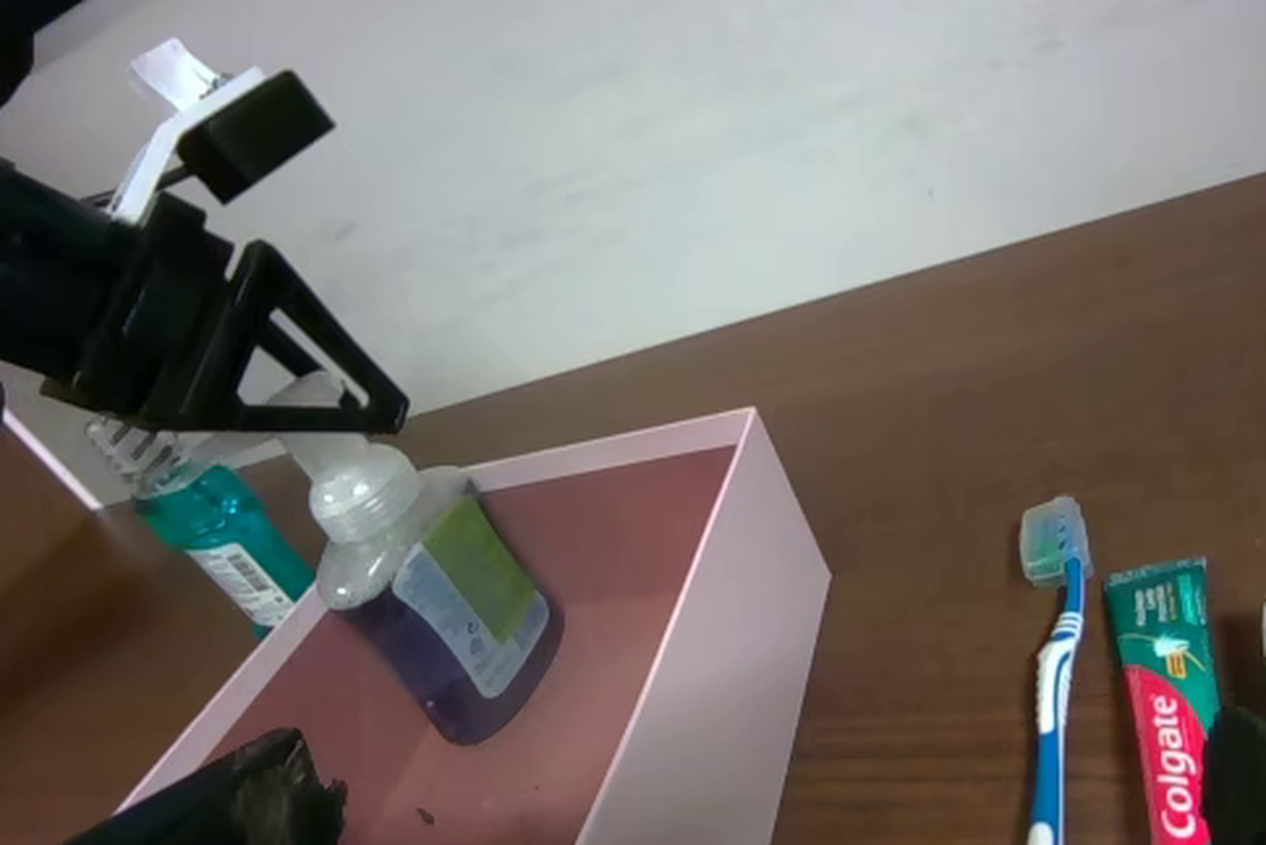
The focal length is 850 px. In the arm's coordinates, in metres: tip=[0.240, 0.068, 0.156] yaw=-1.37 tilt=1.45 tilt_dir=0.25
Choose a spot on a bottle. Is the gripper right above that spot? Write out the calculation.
Bottle: at (422, 579)
Spot straight below the gripper: below the picture
Error right in the picture ≈ -0.169 m
Error up in the picture ≈ 0.203 m
Picture right, in the arm's axes = (cos(yaw), sin(yaw)) = (cos(-1.37), sin(-1.37)) = (0.199, -0.980)
Picture up, in the arm's axes = (-sin(yaw), cos(yaw)) = (0.980, 0.199)
Move = error right · picture right + error up · picture up = -0.169 · (0.199, -0.980) + 0.203 · (0.980, 0.199) = (0.165, 0.206) m
New position = tip + move = (0.240, 0.068) + (0.165, 0.206) = (0.405, 0.274) m
Distance to move = √(0.165² + 0.206²) = 0.264 m
Lined up (within 0.02 m)? 0.264 ≥ 0.02, so no
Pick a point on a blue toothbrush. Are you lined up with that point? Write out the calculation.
Blue toothbrush: at (1055, 532)
Spot straight below the gripper: below the picture
Error right in the picture ≈ 0.073 m
Error up in the picture ≈ 0.202 m
Picture right, in the arm's axes = (cos(yaw), sin(yaw)) = (cos(-1.37), sin(-1.37)) = (0.199, -0.980)
Picture up, in the arm's axes = (-sin(yaw), cos(yaw)) = (0.980, 0.199)
Move = error right · picture right + error up · picture up = 0.073 · (0.199, -0.980) + 0.202 · (0.980, 0.199) = (0.212, -0.031) m
New position = tip + move = (0.240, 0.068) + (0.212, -0.031) = (0.452, 0.037) m
Distance to move = √(0.212² + (-0.031)²) = 0.214 m
Lined up (within 0.02 m)? 0.214 ≥ 0.02, so no
